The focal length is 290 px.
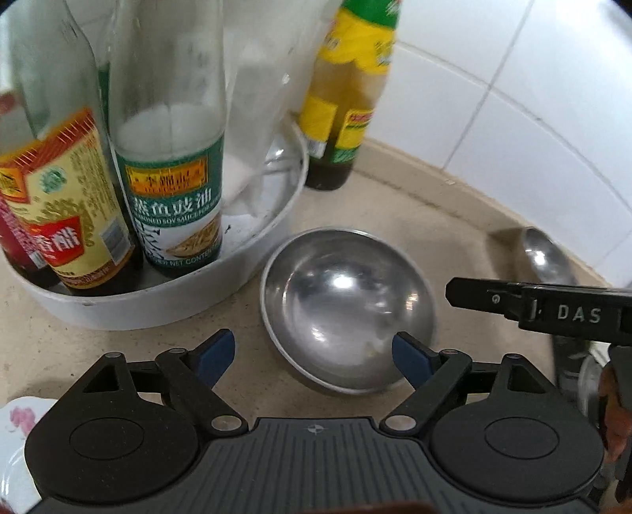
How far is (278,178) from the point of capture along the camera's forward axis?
9.84 inches

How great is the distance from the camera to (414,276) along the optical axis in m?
0.199

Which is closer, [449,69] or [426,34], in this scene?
[426,34]

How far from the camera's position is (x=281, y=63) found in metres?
0.152

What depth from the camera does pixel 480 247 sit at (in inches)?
12.87

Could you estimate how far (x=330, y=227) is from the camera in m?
0.200

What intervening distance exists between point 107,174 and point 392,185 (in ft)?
1.023

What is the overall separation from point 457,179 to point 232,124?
27.3 centimetres

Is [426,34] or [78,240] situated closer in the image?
[78,240]

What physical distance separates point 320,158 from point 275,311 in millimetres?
169

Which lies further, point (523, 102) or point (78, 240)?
point (523, 102)

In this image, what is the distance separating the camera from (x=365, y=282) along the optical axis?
0.670ft

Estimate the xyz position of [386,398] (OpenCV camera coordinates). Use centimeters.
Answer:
(5.2, 9.6, 19.5)

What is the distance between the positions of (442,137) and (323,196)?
0.514 feet

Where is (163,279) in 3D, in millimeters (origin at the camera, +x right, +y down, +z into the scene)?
(-106, 8, 187)

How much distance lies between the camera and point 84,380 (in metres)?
0.064

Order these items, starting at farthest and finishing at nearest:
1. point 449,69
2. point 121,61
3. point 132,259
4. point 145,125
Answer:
1. point 449,69
2. point 132,259
3. point 145,125
4. point 121,61

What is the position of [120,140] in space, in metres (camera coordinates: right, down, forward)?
(-0.087, -0.057, 0.101)

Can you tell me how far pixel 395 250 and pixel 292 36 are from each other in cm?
16.0

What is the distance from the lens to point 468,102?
25.1 cm

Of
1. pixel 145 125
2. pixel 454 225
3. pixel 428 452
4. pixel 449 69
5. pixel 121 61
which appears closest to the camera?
pixel 428 452

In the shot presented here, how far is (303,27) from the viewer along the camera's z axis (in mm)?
133

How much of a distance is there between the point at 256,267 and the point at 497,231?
31.8cm
